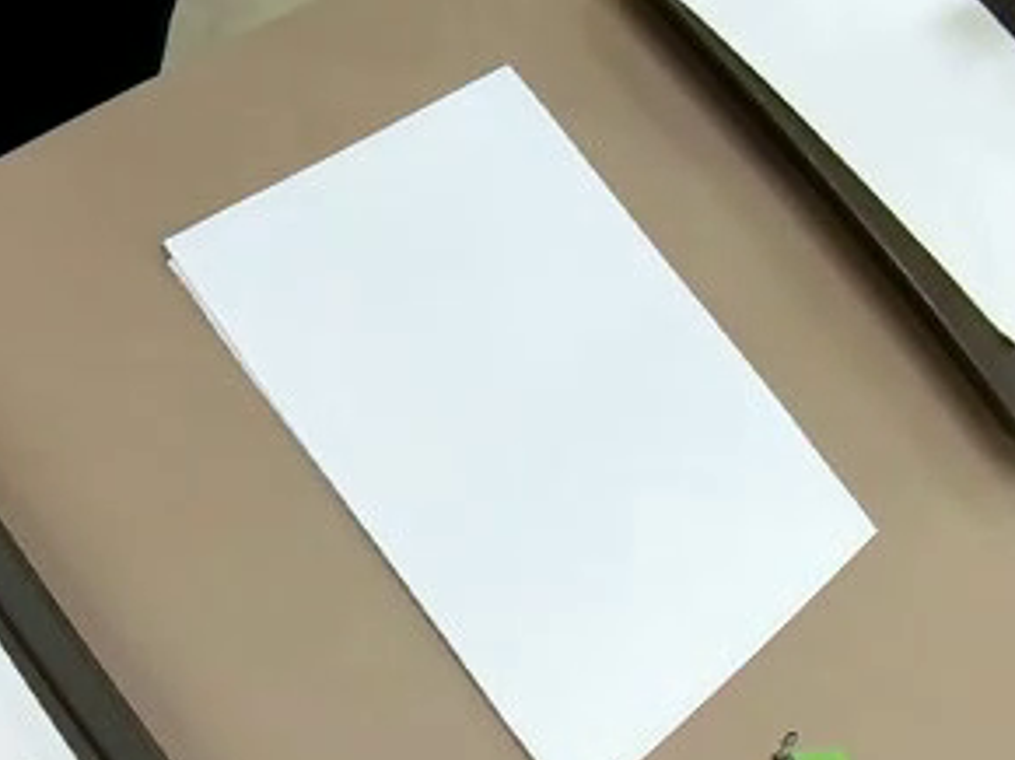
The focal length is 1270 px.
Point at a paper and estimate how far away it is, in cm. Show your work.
Position in the image: (537, 422)
Edge pixels: (330, 157), (727, 674)
Size in pixels = sqrt((727 - 330)**2 + (674 - 157)**2) = 652 px
Physical size ~ 30.0 cm
Distance = focal length * physical size / size in pixels = 1270 * 30.0 / 652 = 58.4 cm
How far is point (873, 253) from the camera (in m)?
0.646
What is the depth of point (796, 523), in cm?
57.5
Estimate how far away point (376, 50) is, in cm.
61.8
